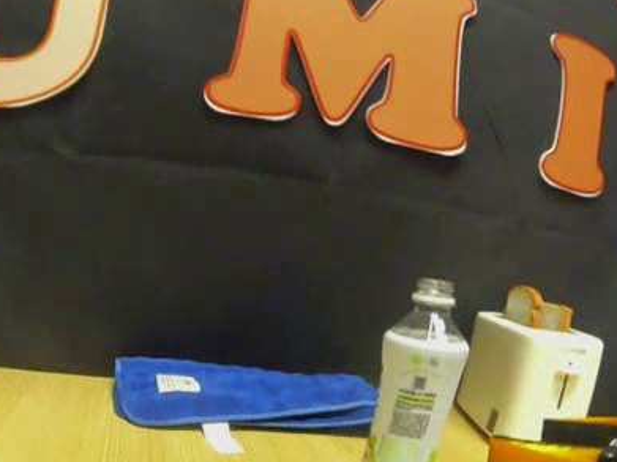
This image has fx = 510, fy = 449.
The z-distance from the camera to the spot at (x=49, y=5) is 0.538m.
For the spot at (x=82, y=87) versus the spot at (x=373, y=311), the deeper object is the spot at (x=373, y=311).
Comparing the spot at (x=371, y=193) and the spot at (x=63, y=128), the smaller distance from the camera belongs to the spot at (x=63, y=128).
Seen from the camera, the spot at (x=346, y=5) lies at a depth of 0.625m.
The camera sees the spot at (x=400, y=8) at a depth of 0.641m.
